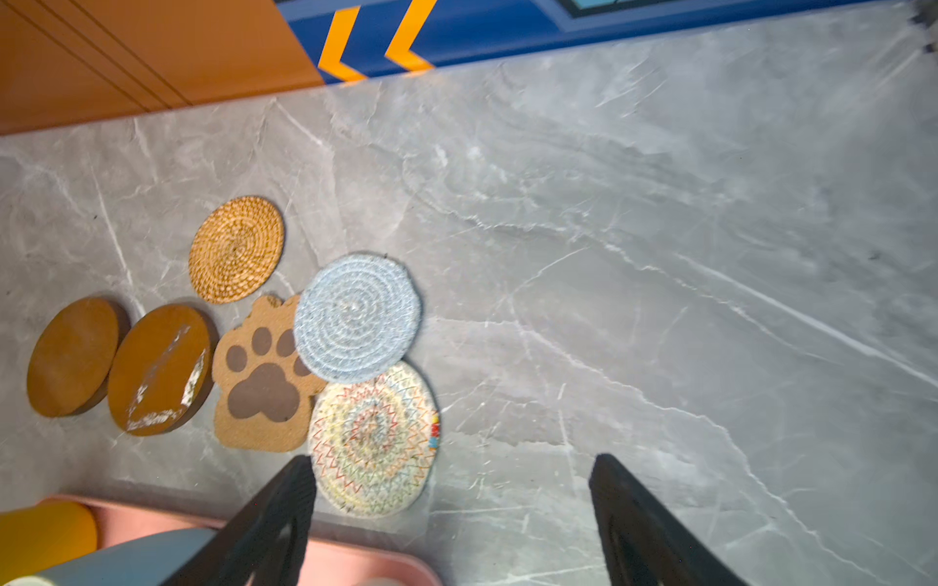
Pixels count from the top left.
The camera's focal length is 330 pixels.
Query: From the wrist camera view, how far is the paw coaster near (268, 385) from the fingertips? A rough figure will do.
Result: 242 millimeters
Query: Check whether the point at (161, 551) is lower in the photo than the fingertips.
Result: Yes
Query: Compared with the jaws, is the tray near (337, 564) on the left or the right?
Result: Left
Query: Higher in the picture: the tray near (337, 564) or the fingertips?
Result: The fingertips
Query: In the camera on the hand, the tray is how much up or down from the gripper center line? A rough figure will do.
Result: 180 millimeters down
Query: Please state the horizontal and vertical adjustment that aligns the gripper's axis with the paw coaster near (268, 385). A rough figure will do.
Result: 156 millimeters left; 108 millimeters down
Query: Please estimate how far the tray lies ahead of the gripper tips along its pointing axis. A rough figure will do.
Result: 62 millimeters
